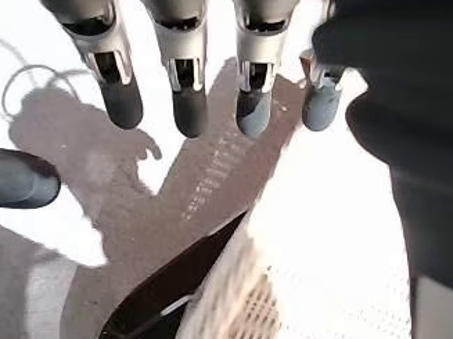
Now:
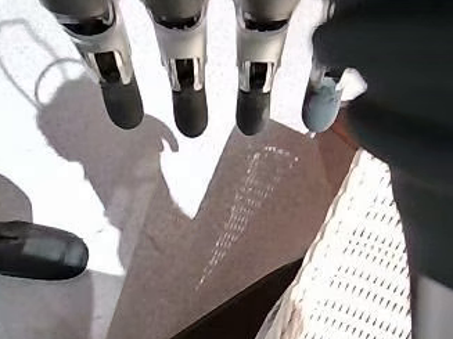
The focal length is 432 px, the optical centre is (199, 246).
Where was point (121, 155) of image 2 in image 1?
hidden
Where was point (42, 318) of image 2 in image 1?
[3, 251]
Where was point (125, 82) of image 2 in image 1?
on the gripper
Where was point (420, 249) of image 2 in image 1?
on the gripper
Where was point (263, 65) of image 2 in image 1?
on the gripper
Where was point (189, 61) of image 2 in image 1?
on the gripper
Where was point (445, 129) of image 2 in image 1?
on the gripper
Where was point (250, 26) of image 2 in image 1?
on the gripper
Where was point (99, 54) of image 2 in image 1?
on the gripper
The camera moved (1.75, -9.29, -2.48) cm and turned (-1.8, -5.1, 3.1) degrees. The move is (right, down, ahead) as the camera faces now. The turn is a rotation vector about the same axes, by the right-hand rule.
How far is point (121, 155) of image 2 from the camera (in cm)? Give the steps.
In image 1: hidden, so can't triangulate
Depth ≈ 55.1 cm
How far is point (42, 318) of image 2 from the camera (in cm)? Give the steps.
In image 1: (3, 251)
Lens distortion: small
With the camera's turn undone = (3, 251) rotated by (1.8, 5.1, -3.1) degrees = (48, 247)
Disparity in y = 247 - 318 = -71 px
Pixels from centre = 247 - 246 = 1 px
Depth = (focal length · move down - pixels from centre · move ahead) / disparity = (432 · (-9.29) - 1 · (-2.48)) / (-71) = (-4013.28 - (-2.48)) / (-71) = -4010.8 / (-71) = 56.5 cm
